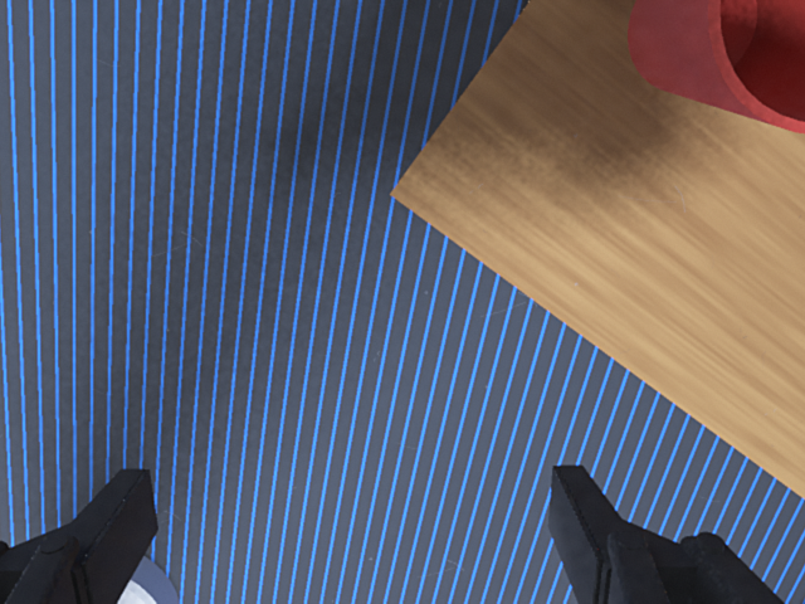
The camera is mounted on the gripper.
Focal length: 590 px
1. Which way is the cup from the fingertips, left or right, and how far?
Right by 5.9 in.
2. How far do the arm's fingertips sit from the spot at pixel (x=122, y=238)?
7.6 in.
3. Is the spot at pixel (x=434, y=512) on the gripper's right or left side?
Right.
4. State whether the spot at pixel (x=286, y=412) appears left or right of the gripper.
Left.
5. The cup relative to the end effector axis, up/down, as seen from the wrist camera?
Up by 4.3 in.
